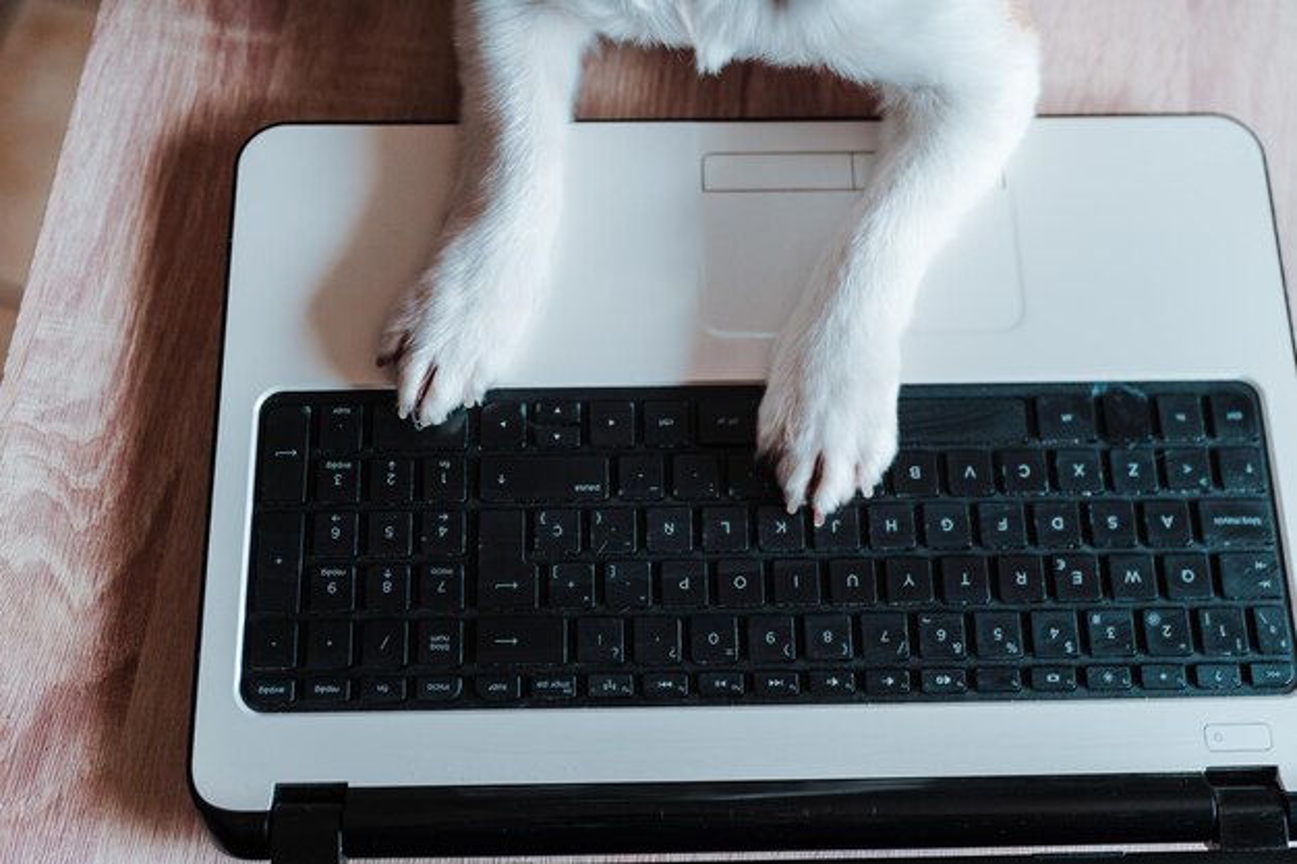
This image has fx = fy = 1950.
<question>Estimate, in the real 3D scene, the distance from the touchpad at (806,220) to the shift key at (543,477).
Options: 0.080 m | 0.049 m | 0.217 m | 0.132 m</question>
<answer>0.132 m</answer>
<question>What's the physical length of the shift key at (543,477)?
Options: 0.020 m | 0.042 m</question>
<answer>0.042 m</answer>
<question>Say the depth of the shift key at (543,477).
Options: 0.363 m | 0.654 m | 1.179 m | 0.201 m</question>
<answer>0.654 m</answer>
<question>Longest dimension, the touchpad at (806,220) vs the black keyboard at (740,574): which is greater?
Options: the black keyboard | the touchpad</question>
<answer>the black keyboard</answer>
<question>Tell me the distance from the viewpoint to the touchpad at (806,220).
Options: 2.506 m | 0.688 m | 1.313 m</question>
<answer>0.688 m</answer>
